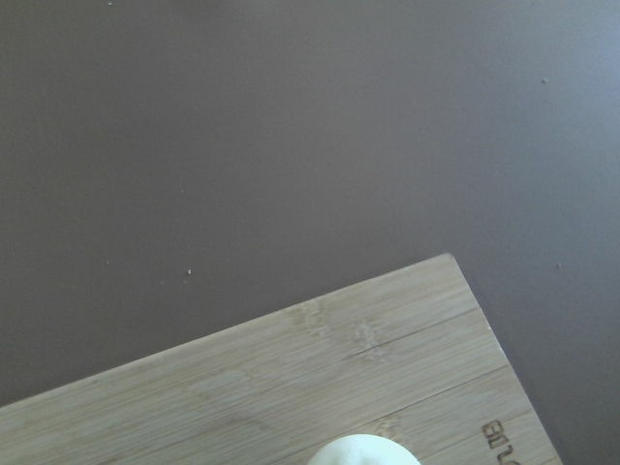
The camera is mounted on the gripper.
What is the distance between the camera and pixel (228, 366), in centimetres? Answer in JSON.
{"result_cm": 21.5}
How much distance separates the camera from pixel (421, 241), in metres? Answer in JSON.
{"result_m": 0.268}
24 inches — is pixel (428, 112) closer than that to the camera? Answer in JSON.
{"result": true}
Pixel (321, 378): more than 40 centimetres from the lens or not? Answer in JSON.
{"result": false}
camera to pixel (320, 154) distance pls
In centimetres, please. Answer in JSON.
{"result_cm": 28.6}
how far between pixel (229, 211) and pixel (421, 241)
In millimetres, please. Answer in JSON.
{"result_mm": 116}
